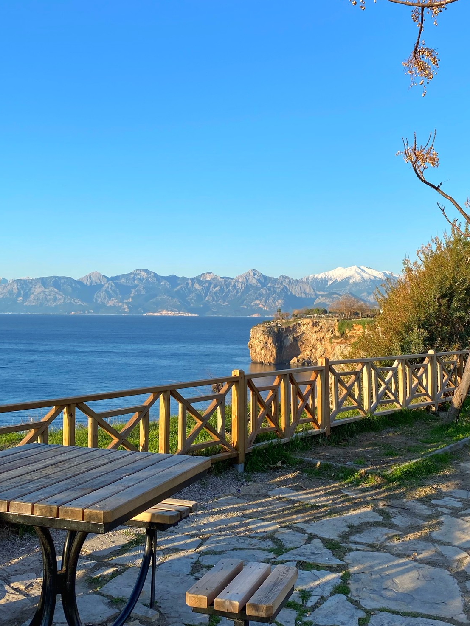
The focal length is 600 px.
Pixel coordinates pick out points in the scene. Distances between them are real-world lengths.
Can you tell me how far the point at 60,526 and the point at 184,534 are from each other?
2.83 meters

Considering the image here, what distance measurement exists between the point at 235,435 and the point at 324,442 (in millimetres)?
2047

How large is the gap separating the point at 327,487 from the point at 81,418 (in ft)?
68.0

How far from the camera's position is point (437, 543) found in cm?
513

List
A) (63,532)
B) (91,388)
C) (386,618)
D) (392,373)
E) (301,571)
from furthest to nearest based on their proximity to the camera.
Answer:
(91,388)
(392,373)
(63,532)
(301,571)
(386,618)

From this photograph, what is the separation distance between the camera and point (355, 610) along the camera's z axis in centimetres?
395

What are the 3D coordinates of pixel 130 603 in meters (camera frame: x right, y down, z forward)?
(-0.61, 1.72, 3.78)

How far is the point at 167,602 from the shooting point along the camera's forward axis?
4120mm

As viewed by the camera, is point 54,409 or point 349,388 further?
point 349,388

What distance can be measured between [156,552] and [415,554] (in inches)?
80.2

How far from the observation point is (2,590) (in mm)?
4285

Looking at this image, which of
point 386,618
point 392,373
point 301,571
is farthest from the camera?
point 392,373

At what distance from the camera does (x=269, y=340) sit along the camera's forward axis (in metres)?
65.4

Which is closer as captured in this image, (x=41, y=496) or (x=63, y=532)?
(x=41, y=496)

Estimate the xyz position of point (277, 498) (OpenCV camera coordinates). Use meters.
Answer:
(0.46, 1.94, 6.47)

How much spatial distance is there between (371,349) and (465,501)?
10.00 m

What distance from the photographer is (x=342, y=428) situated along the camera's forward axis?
9.43 metres

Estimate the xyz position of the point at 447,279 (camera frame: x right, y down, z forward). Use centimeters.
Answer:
(535, -84, 1483)

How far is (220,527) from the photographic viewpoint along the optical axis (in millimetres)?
5570

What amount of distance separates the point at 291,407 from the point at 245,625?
18.8ft

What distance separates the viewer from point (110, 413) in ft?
20.3

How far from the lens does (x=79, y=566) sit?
15.5 feet

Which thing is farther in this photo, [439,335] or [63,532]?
[439,335]
